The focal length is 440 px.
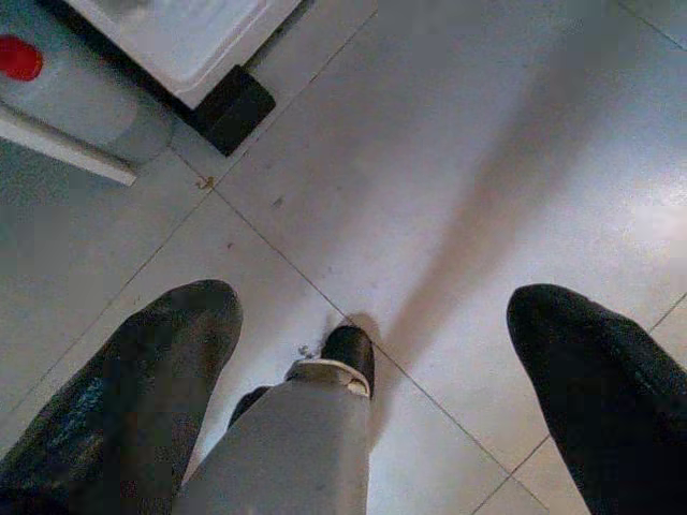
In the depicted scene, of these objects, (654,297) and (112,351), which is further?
(654,297)

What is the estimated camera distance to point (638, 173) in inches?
23.17

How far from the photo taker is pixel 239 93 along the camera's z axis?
622 millimetres

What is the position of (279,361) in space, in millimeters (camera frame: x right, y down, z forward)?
(-94, 158, 630)

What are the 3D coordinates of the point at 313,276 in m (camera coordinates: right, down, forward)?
(-0.044, 0.035, 0.633)

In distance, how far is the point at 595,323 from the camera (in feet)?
0.245

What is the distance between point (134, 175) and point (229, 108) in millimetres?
201

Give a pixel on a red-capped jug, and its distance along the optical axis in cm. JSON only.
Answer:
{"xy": [76, 91], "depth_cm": 52.1}

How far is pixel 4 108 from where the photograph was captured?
47.7cm

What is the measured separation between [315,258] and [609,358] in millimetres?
572

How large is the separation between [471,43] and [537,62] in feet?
0.316

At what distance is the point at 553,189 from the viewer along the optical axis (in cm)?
59.8

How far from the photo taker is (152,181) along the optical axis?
0.682 m

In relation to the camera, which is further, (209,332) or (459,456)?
(459,456)

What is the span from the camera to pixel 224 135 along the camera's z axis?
0.638 metres

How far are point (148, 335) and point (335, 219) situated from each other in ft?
1.859

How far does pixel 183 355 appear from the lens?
0.242 feet
